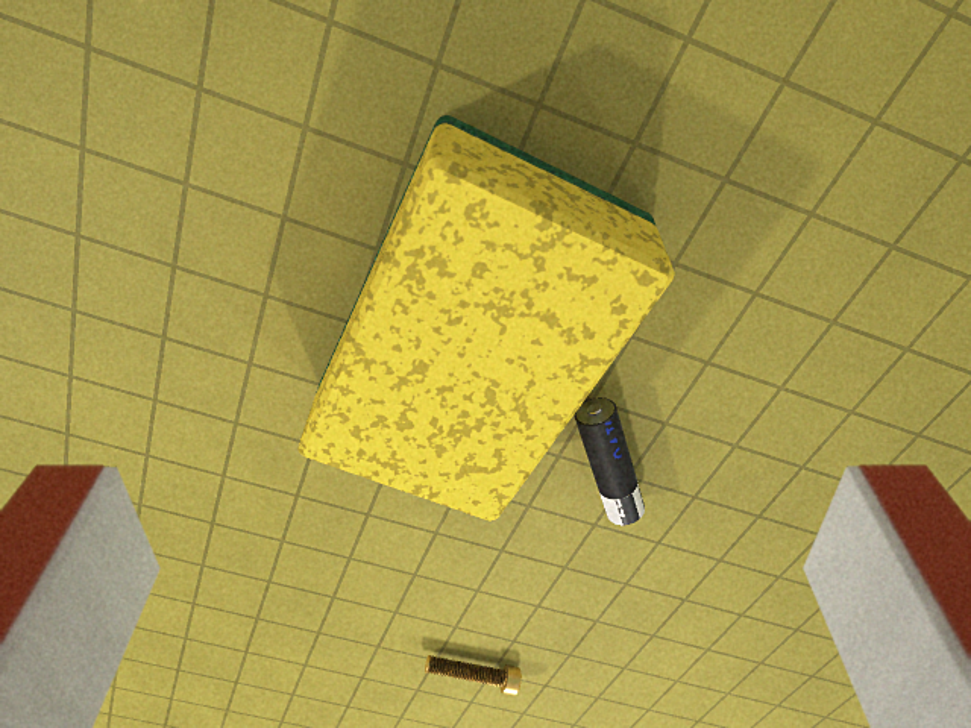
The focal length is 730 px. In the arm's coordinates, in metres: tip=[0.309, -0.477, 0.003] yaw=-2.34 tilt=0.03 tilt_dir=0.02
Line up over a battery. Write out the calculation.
Battery: at (610, 460)
Spot straight below the gripper: (492, 198)
Error right in the image ≈ 0.039 m
Error up in the image ≈ -0.101 m
Image right, in the arm's axes = (cos(yaw), sin(yaw)) = (cos(-2.34), sin(-2.34)) = (-0.696, -0.718)
Image up, in the arm's axes = (-sin(yaw), cos(yaw)) = (0.718, -0.696)
Move = error right × image right + error up × image up = 0.039 × (-0.696, -0.718) + (-0.101) × (0.718, -0.696) = (-0.100, 0.042) m
Goal = tip + move = (0.309, -0.477) + (-0.100, 0.042) = (0.209, -0.435) m
Distance to move = √((-0.100)² + 0.042²) = 0.108 m
Lined up before moving (within 0.02 m)? 0.108 ≥ 0.02, so no
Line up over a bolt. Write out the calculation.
Bolt: at (477, 672)
Spot straight below the gripper: (492, 198)
Error right in the image ≈ -0.006 m
Error up in the image ≈ -0.241 m
Image right, in the arm's axes = (cos(yaw), sin(yaw)) = (cos(-2.34), sin(-2.34)) = (-0.696, -0.718)
Image up, in the arm's axes = (-sin(yaw), cos(yaw)) = (0.718, -0.696)
Move = error right × image right + error up × image up = -0.006 × (-0.696, -0.718) + (-0.241) × (0.718, -0.696) = (-0.169, 0.172) m
Goal = tip + move = (0.309, -0.477) + (-0.169, 0.172) = (0.140, -0.305) m
Distance to move = √((-0.169)² + 0.172²) = 0.241 m
Lined up before moving (within 0.02 m)? 0.241 ≥ 0.02, so no
